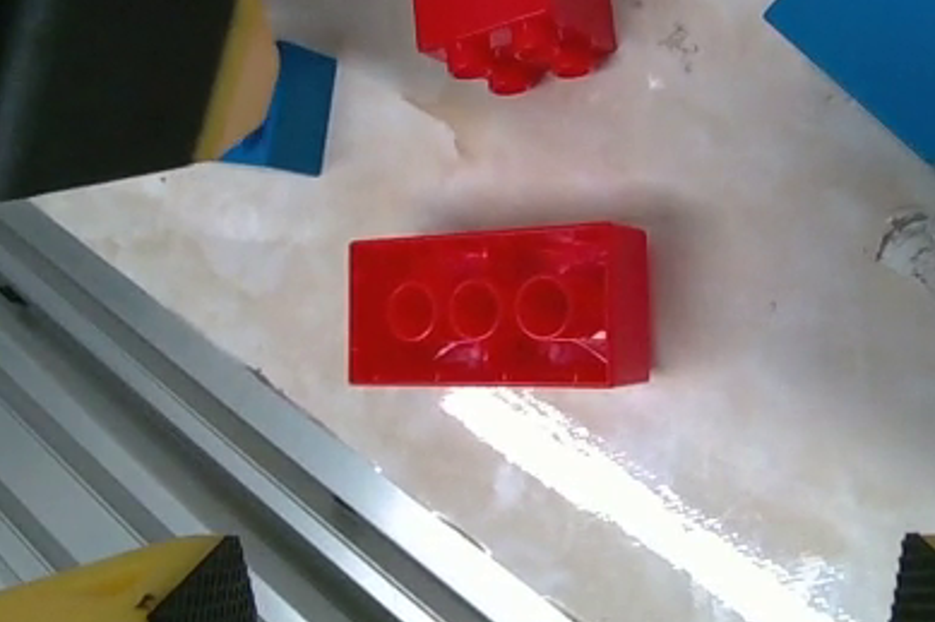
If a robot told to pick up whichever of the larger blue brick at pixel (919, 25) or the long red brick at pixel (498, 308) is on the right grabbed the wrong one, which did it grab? The long red brick.
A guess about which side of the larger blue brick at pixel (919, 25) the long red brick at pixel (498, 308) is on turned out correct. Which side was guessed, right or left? Left.
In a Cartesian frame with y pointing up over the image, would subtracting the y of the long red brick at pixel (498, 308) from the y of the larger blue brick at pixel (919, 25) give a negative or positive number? Positive.
